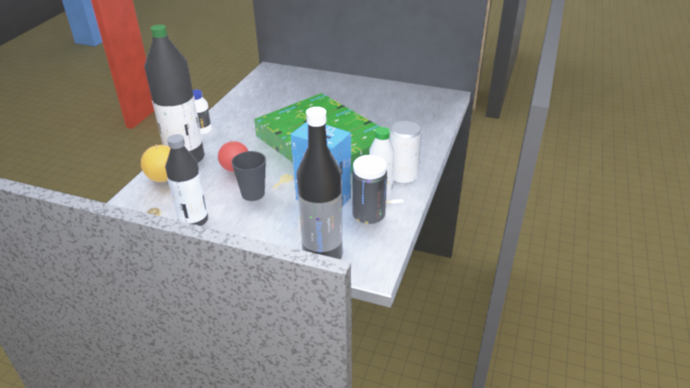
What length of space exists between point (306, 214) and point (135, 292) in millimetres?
314

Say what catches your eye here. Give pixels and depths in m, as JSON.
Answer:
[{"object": "jar", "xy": [369, 189], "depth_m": 1.083}, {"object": "can", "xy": [406, 150], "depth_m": 1.194}, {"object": "bottle", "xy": [185, 182], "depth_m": 1.070}]

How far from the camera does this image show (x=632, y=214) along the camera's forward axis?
2140 millimetres

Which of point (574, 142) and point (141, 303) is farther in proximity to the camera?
point (574, 142)

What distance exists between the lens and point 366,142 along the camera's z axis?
129.0 cm

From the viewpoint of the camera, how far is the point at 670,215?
2.131m

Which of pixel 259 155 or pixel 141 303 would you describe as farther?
pixel 259 155

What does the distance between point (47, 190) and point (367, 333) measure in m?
1.152

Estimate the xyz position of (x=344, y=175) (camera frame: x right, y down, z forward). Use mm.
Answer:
(-1, -36, 1149)

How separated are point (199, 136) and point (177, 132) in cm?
5.9

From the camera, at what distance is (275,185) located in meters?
1.242

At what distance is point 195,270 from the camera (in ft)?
2.290

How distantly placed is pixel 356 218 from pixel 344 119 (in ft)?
1.070

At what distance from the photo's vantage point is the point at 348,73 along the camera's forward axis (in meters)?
1.682

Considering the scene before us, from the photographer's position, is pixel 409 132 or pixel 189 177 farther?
pixel 409 132

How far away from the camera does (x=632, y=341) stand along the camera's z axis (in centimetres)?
167.8

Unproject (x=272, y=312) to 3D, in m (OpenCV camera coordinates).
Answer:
(-0.087, 0.144, 0.694)

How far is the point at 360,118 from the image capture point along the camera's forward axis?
137.6 cm
